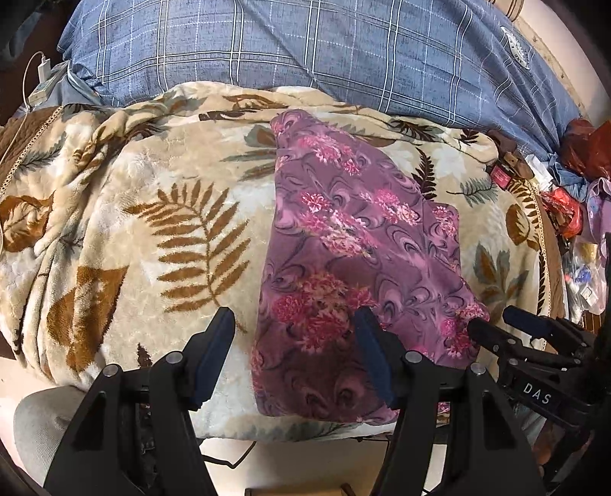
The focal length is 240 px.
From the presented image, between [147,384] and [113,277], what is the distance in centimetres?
19.3

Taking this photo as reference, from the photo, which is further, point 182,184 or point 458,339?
point 182,184

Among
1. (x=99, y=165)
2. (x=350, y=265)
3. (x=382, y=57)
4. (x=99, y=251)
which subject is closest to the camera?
(x=350, y=265)

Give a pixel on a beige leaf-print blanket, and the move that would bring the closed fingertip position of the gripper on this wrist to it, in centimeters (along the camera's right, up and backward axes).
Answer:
(153, 214), offset (-16.0, 7.5, -10.0)

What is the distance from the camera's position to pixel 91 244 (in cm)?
18.9

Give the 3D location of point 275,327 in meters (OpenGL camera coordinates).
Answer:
(-0.013, -0.050, -0.146)

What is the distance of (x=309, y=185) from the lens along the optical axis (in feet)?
0.63

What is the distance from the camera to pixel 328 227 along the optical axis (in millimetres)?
176

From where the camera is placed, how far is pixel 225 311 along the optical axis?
0.11 m

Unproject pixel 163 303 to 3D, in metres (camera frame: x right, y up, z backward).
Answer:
(-0.125, -0.051, -0.194)

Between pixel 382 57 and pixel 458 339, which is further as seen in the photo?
pixel 382 57

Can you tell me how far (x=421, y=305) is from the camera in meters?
0.15

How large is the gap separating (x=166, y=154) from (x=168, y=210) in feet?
0.28

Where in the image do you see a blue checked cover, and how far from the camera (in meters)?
(306, 50), 0.301 meters

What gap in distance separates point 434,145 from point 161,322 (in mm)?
507

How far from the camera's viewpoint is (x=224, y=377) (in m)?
0.18

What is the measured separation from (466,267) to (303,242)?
0.783 feet

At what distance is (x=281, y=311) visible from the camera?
0.15m

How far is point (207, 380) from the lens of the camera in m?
0.07
